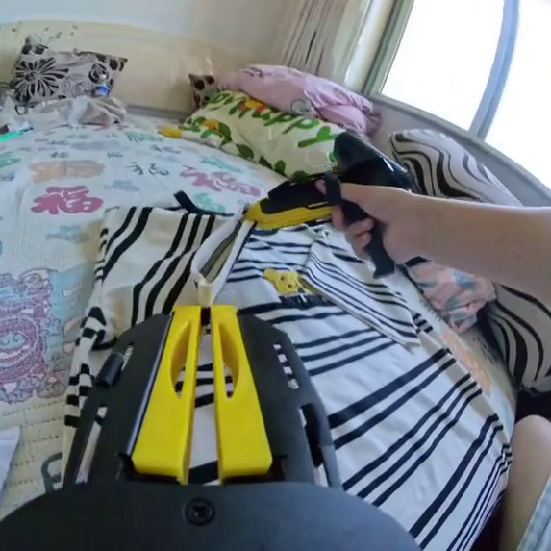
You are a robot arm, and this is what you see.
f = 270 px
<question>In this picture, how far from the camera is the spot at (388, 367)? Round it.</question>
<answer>about 34 centimetres</answer>
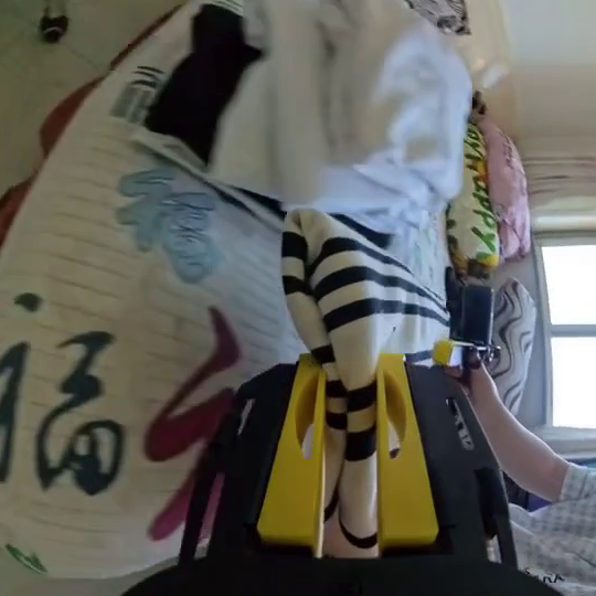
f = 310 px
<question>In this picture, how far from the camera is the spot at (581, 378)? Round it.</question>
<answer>about 141 centimetres</answer>
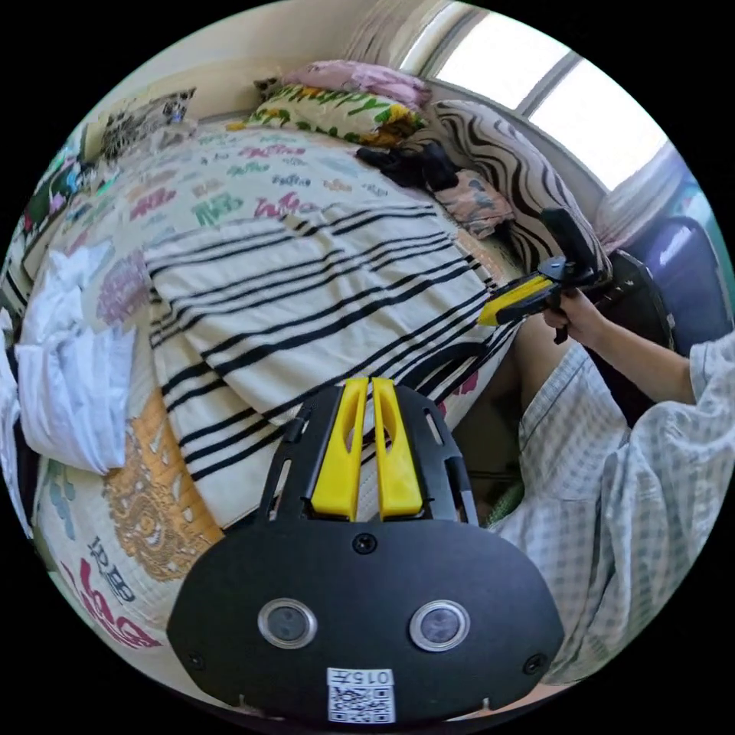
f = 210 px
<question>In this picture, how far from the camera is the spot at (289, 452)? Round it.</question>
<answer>about 8 centimetres</answer>
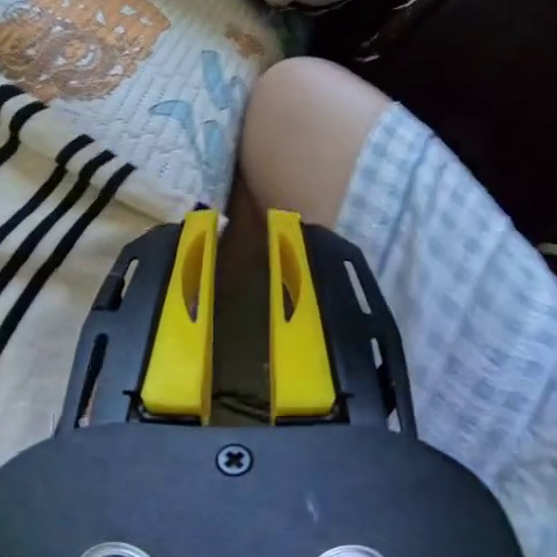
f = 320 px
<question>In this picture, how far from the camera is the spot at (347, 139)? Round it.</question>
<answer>about 23 centimetres</answer>
